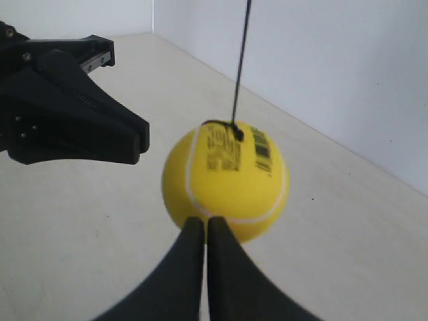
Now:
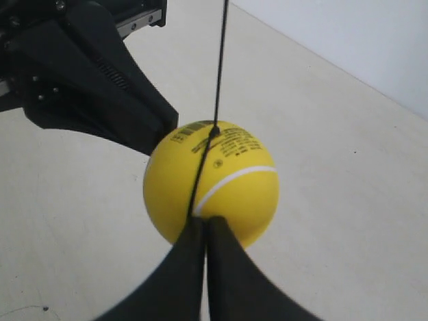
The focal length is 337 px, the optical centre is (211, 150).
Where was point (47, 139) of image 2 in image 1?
[8, 196]
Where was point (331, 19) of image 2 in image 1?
[287, 76]
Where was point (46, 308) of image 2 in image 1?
out of view
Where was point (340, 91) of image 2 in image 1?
[298, 141]
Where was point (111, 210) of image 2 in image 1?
[71, 268]
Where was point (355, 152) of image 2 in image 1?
[312, 199]
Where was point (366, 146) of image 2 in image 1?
[323, 193]
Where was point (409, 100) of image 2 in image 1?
[360, 148]
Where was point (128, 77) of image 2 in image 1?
moved
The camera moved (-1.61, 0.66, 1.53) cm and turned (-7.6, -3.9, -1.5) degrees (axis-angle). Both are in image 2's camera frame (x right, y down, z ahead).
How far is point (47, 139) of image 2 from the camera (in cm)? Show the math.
Same point in image 1: (8, 196)
Lens distortion: small
With the camera's turn undone = (8, 196) rotated by (7.6, 3.9, 1.5) degrees = (39, 145)
Disparity in x = 39 − 47 = -8 px, too small to triangulate
Depth by eye ≈ 38.4 cm
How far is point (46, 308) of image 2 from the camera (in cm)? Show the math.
Same point in image 1: out of view, so can't triangulate
Depth by eye ≈ 25.3 cm
